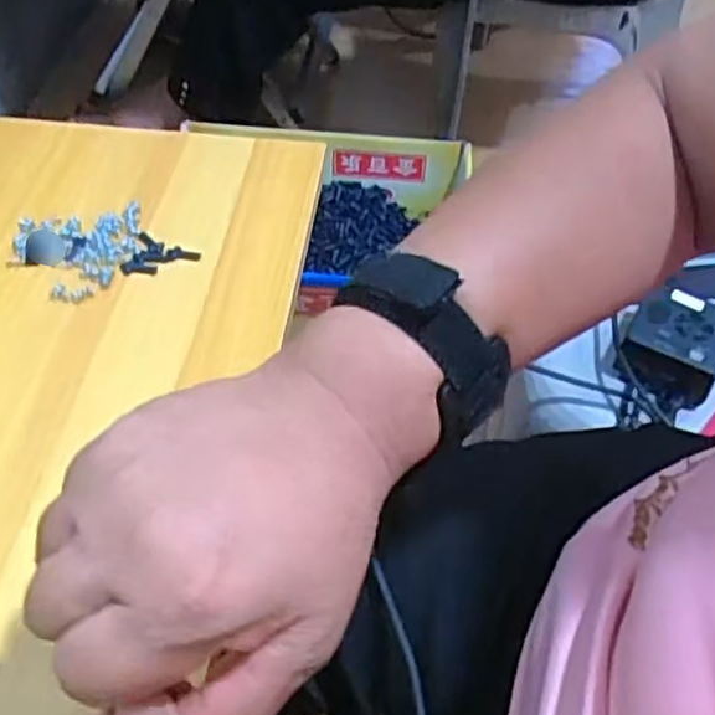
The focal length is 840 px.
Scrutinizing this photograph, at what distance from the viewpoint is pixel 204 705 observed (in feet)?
0.836

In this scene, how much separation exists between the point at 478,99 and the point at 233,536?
137.9cm

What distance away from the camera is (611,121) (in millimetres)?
304

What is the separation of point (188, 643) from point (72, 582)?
37 millimetres

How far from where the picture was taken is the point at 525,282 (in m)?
0.286

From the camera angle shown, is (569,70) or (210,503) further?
(569,70)

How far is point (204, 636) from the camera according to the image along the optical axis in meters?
0.230

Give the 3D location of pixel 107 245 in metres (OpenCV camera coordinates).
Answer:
(-0.144, -0.067, 0.486)

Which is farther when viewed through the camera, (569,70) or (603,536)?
(569,70)

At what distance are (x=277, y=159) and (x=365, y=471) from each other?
330mm

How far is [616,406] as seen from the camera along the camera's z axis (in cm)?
66.2

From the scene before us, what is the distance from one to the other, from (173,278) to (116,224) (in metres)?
0.049

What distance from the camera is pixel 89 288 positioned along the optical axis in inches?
18.53

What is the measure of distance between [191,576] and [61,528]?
1.88 inches

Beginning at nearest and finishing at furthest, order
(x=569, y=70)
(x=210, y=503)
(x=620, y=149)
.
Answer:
(x=210, y=503) < (x=620, y=149) < (x=569, y=70)

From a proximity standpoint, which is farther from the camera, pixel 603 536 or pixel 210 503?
pixel 603 536

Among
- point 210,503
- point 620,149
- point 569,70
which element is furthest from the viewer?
point 569,70

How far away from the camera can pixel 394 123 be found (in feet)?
5.146

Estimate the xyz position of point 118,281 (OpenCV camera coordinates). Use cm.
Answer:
(-13.4, -4.5, 47.5)

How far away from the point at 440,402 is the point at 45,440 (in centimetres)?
22.4

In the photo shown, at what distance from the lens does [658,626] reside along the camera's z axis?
29.5 centimetres

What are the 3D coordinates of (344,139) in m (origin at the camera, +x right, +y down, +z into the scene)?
(-0.017, -0.287, 1.068)

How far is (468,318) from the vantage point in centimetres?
28.3
